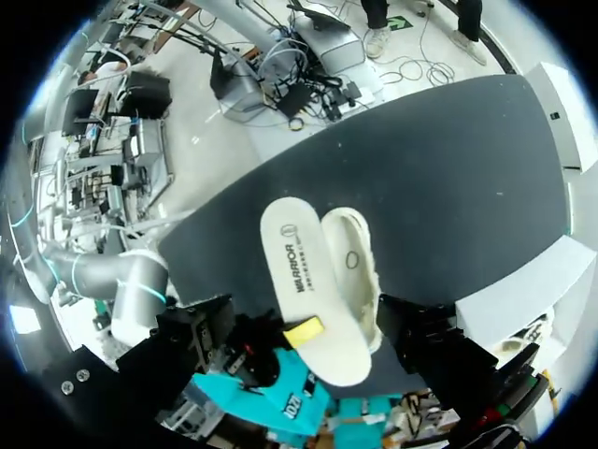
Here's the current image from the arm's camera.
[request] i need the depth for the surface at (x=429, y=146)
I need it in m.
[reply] Roughly 0.247 m.
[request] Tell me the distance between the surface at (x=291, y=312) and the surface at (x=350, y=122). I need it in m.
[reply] Roughly 0.292 m.
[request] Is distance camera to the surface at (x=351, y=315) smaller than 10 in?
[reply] Yes.
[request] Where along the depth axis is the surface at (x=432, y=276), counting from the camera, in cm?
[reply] Roughly 29.3 cm.
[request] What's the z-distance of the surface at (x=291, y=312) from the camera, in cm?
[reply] Roughly 20.3 cm.
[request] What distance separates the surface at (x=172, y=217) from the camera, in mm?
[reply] Roughly 1247 mm.
